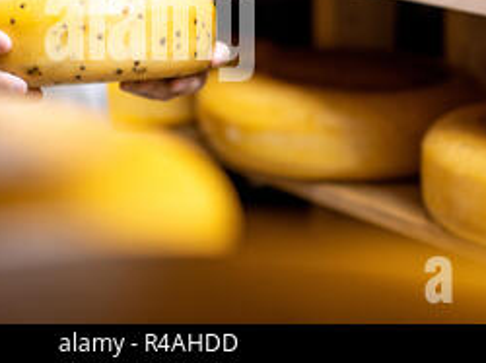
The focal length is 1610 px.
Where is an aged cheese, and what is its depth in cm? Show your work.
Position in the image: (327, 113)
Edge pixels: (199, 123), (471, 96)
Size in pixels = sqrt((471 - 199)^2 + (123 - 96)^2) = 273 px
True size ≈ 31.0 cm
Depth = focal length * true size / size in pixels = 1610 * 31.0 / 273 = 182.8 cm
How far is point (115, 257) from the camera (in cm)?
93.9
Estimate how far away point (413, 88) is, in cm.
179.0
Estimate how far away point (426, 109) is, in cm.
181.2
